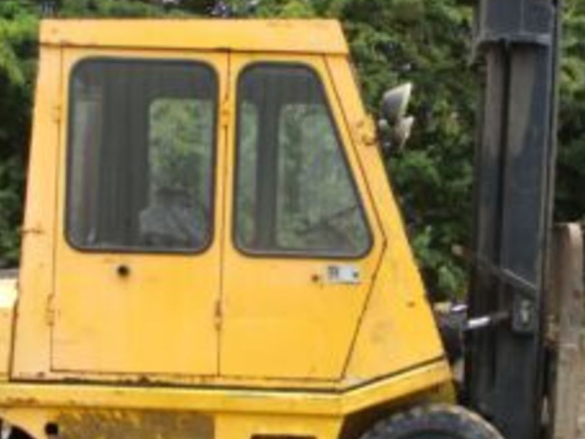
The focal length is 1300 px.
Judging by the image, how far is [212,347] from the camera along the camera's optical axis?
17.7 feet

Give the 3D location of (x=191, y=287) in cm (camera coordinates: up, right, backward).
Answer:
(-28, -41, -540)

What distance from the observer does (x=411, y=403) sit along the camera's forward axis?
18.1ft

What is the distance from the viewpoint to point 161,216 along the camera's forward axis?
17.9ft

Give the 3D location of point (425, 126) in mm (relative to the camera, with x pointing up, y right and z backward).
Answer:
(751, 1067, -10428)

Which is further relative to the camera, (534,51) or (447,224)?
(447,224)

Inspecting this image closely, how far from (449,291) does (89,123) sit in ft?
15.0

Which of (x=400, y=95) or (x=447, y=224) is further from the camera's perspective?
(x=447, y=224)

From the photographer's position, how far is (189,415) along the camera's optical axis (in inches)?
212

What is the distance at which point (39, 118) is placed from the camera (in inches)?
217

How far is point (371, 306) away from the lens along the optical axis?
5.39m

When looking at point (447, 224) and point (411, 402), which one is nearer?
point (411, 402)

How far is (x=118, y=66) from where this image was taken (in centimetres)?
554

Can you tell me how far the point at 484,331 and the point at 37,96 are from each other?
2.14m

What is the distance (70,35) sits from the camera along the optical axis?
5542 mm

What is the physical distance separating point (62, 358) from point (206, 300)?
2.12 ft

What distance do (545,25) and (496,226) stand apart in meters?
0.89

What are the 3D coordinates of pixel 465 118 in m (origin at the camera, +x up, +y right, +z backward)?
(0.80, 1.38, -10.32)

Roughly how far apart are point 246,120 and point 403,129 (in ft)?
2.21

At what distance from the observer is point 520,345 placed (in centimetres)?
556

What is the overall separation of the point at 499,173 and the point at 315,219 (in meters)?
0.84
